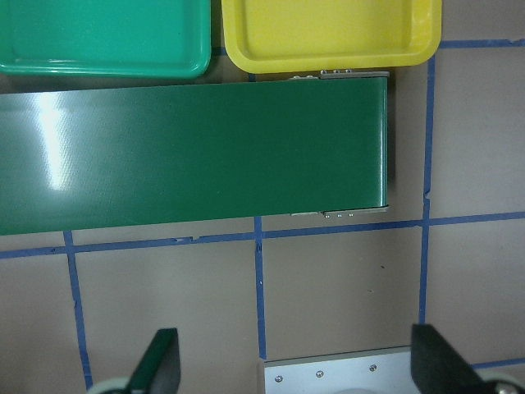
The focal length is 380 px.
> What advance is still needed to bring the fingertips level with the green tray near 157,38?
The green tray near 157,38 is 318 mm ahead.
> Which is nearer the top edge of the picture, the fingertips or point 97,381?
The fingertips are nearer the top of the picture than point 97,381.
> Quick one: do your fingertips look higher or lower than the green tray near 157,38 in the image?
The fingertips are lower in the image.
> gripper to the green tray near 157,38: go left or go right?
Left for the green tray near 157,38.
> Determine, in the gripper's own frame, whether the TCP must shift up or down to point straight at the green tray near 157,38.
Go up.
